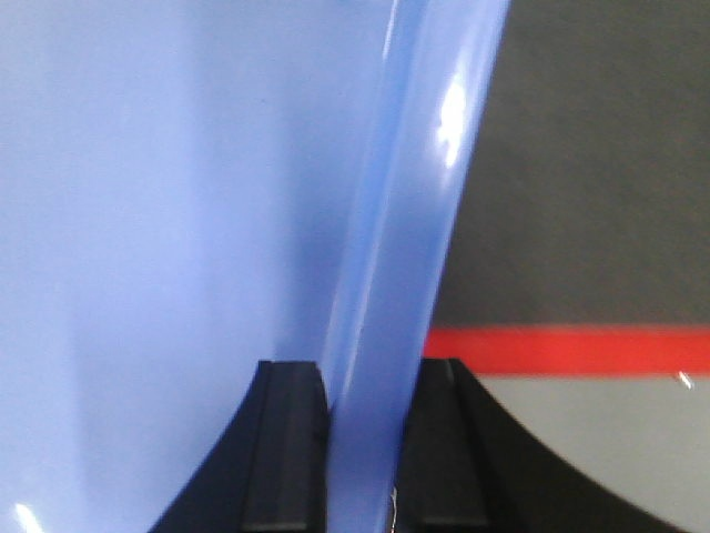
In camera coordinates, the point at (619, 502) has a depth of 6.6 centimetres.
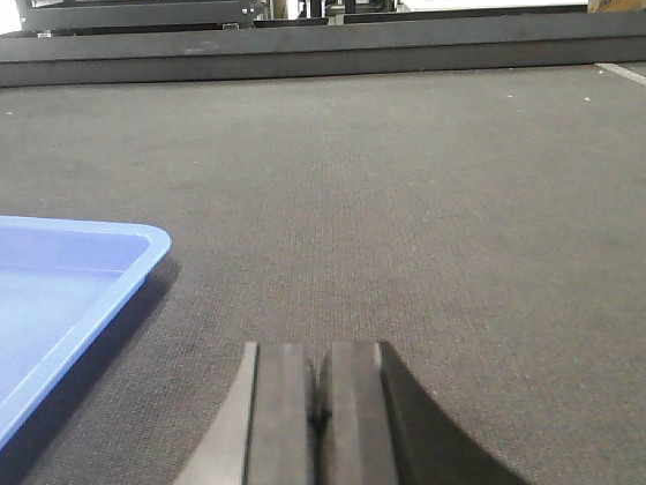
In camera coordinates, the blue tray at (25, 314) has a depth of 32.4 centimetres.
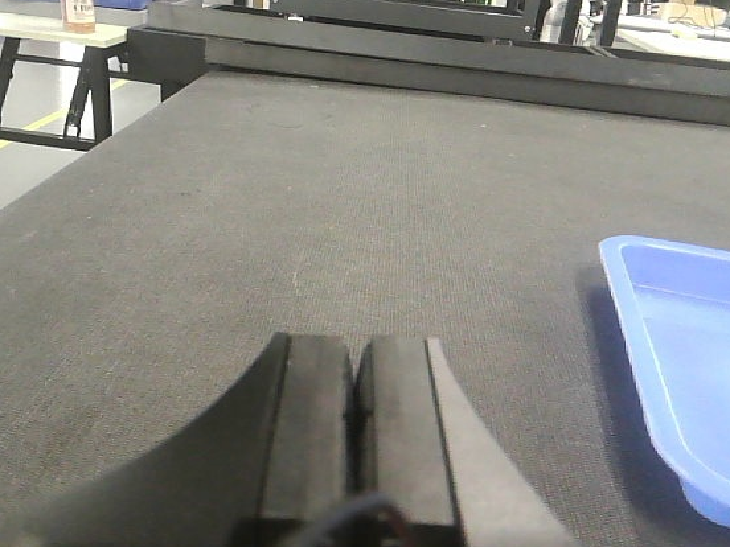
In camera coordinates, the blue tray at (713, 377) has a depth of 39.3 centimetres.
